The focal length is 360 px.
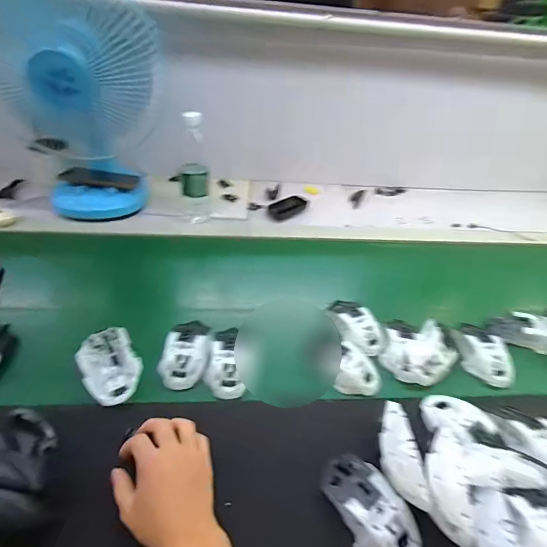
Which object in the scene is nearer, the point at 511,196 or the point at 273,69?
the point at 273,69

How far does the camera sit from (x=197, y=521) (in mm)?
336

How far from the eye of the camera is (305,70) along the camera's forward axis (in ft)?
2.587

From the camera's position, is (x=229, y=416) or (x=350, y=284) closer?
(x=229, y=416)

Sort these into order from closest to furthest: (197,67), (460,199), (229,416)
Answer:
(229,416)
(197,67)
(460,199)

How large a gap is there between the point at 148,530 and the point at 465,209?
3.274 feet

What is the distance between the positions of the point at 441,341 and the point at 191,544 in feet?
1.340

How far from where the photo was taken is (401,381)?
53.9 cm

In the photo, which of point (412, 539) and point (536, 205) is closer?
point (412, 539)

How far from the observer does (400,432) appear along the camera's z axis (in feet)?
1.315

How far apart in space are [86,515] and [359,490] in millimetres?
281

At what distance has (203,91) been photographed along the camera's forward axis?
763 millimetres

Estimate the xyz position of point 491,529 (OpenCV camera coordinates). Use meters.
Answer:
(0.207, 0.243, 0.343)

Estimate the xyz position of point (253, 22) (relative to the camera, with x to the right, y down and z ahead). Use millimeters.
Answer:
(-40, -494, 712)

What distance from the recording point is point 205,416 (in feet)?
1.669

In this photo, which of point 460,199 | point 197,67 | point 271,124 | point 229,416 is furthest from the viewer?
point 460,199

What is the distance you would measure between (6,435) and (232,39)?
758 millimetres

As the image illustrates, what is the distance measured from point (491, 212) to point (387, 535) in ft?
2.926

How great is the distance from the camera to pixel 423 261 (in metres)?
0.810

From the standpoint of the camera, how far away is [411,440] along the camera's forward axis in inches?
15.49

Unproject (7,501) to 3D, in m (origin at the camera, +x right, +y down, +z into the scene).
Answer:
(-0.258, 0.221, 0.350)

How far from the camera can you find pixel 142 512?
13.20 inches

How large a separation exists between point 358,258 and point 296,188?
1.009ft
